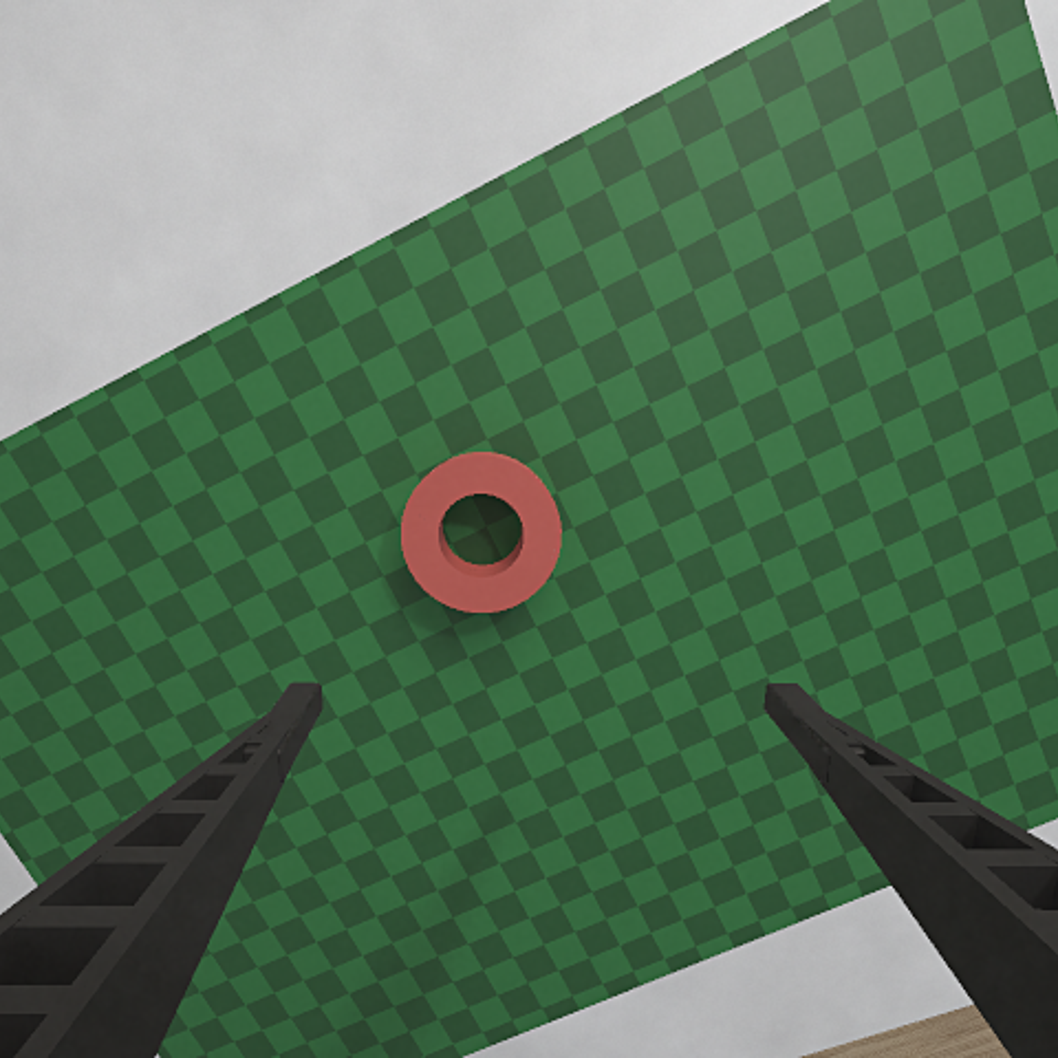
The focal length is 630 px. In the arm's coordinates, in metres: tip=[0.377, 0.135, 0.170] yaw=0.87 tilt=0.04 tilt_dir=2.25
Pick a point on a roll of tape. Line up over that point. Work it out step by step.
Roll of tape: at (481, 578)
Spot straight below the gripper: (525, 588)
Offset right in the picture ≈ -0.017 m
Offset up in the picture ≈ 0.004 m
Picture right, in the arm's axes = (cos(yaw), sin(yaw)) = (cos(0.87), sin(0.87)) = (0.645, 0.764)
Picture up, in the arm's axes = (-sin(yaw), cos(yaw)) = (-0.764, 0.645)
Move = offset right × picture right + offset up × picture up = -0.017 × (0.645, 0.764) + 0.004 × (-0.764, 0.645) = (-0.014, -0.010) m
Goal = tip + move = (0.377, 0.135) + (-0.014, -0.010) = (0.363, 0.125) m
Length of the move = √((-0.014)² + (-0.010)²) = 0.017 m
Lined up before moving (within 0.02 m)? 0.017 < 0.02, so yes
